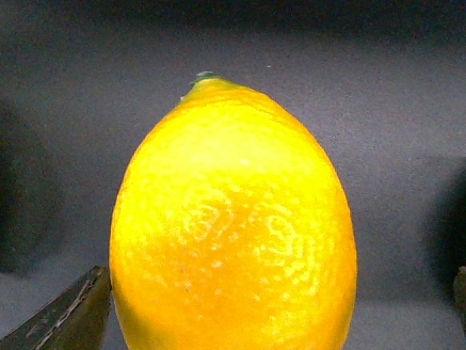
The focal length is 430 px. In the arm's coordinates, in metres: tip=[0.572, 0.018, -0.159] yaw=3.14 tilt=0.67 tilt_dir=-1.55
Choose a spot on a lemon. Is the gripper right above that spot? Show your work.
Lemon: pixel (234, 256)
Where the gripper would land: (278, 282)
Offset right in the image ≈ -0.010 m
Offset up in the image ≈ 0.007 m
Image right, in the arm's axes = (cos(yaw), sin(yaw)) = (cos(3.14), sin(3.14)) = (-1.000, 0.002)
Image up, in the arm's axes = (-sin(yaw), cos(yaw)) = (-0.002, -1.000)
Move = offset right × image right + offset up × image up = -0.010 × (-1.000, 0.002) + 0.007 × (-0.002, -1.000) = (0.010, -0.007) m
Goal = tip + move = (0.572, 0.018) + (0.010, -0.007) = (0.582, 0.011) m
Length of the move = √(0.010² + (-0.007)²) = 0.012 m
Lined up (within 0.02 m)? 0.012 < 0.02, so yes
